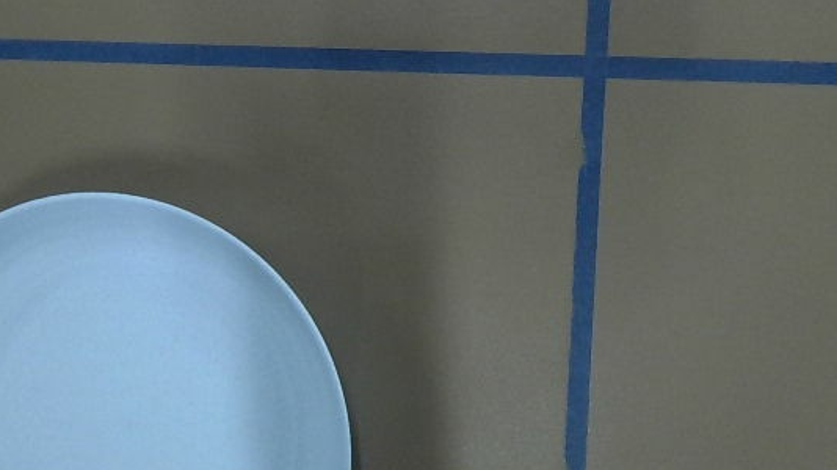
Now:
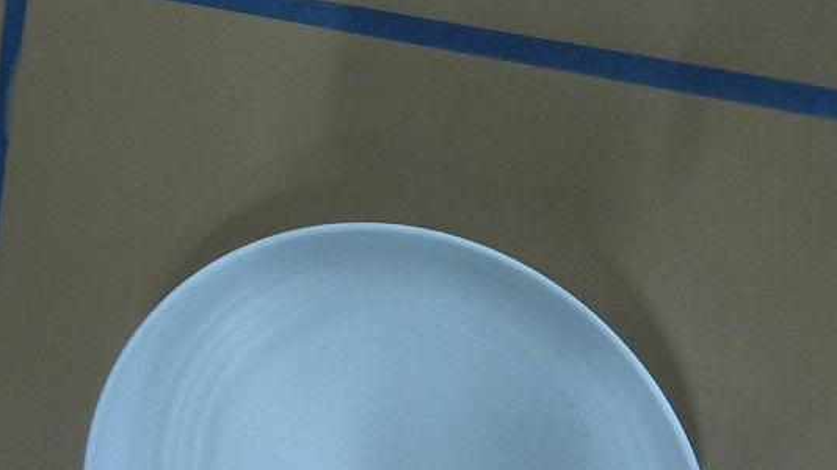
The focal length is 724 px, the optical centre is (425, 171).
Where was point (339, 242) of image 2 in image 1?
[44, 216]
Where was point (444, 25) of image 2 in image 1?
[116, 45]
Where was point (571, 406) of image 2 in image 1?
[245, 316]
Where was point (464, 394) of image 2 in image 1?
[170, 324]
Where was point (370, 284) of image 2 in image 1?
[82, 249]
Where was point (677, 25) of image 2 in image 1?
[281, 21]
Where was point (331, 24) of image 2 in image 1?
[33, 56]
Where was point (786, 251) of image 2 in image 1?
[385, 173]
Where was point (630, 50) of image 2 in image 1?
[252, 44]
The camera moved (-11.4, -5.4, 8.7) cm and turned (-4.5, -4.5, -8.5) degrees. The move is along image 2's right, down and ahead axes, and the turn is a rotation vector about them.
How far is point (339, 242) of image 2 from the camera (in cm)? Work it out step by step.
Same point in image 1: (44, 216)
Lens distortion: small
Without the rotation = (44, 216) rotated by (4.5, 4.5, 8.5) degrees = (115, 108)
Shift in x = 115 - 339 = -224 px
Pixels from centre = 115 - 425 = -310 px
Depth = (focal length * move right - pixels from centre * move ahead) / shift = (724 * (-11.4) - (-310) * 8.7) / (-224) = (-8253.6 - (-2697)) / (-224) = -5556.6 / (-224) = 24.8 cm
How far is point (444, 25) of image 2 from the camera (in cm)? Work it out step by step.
Same point in image 1: (116, 45)
Lens distortion: small
Without the rotation = (116, 45) rotated by (4.5, 4.5, 8.5) degrees = (202, -50)
Shift in x = 202 - 444 = -242 px
Pixels from centre = 202 - 425 = -223 px
Depth = (focal length * move right - pixels from centre * move ahead) / shift = (724 * (-11.4) - (-223) * 8.7) / (-242) = (-8253.6 - (-1940.1)) / (-242) = -6313.5 / (-242) = 26.1 cm
